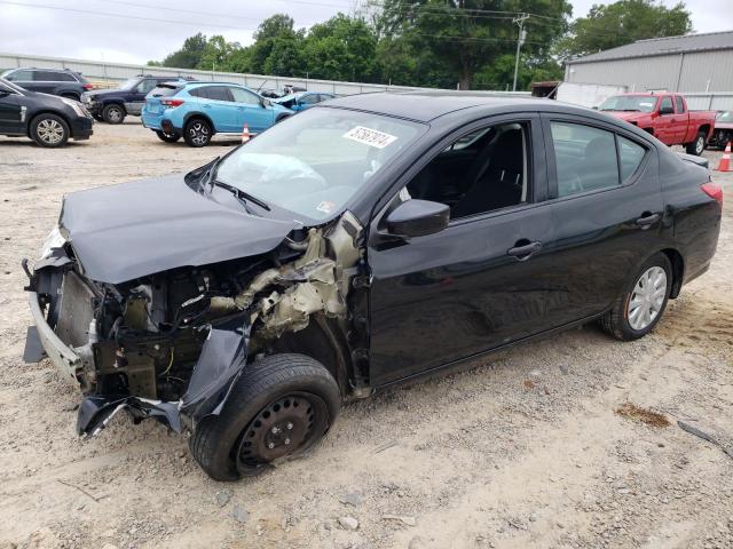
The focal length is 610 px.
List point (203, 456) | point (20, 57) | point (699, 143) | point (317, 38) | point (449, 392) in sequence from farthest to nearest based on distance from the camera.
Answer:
point (317, 38)
point (20, 57)
point (699, 143)
point (449, 392)
point (203, 456)

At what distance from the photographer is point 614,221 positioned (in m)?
3.80

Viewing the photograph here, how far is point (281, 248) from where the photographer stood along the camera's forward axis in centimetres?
275

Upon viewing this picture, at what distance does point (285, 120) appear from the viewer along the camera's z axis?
4.11 metres

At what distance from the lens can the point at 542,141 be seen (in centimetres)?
351

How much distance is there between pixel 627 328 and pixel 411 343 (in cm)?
204

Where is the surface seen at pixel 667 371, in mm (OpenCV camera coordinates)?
(2014, 648, 4055)

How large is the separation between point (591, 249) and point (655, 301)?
1094mm

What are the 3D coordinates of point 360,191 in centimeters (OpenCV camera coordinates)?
(-3, -40, 294)

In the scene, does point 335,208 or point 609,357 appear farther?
point 609,357

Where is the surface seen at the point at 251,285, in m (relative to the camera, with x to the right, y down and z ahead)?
(-0.51, 0.05, 2.68)

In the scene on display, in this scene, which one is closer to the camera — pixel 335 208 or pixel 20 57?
pixel 335 208

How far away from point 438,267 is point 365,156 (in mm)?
712

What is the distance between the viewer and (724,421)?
3506 millimetres

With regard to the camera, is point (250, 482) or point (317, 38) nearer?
point (250, 482)

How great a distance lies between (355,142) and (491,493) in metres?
1.94

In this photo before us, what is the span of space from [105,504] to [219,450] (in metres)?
0.57

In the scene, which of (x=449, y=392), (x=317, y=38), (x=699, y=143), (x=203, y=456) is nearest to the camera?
(x=203, y=456)

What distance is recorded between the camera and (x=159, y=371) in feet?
8.82

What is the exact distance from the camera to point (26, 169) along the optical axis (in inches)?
411

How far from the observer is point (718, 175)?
14.1m

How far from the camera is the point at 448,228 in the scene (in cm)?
310

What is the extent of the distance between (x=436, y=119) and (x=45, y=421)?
2.61 metres
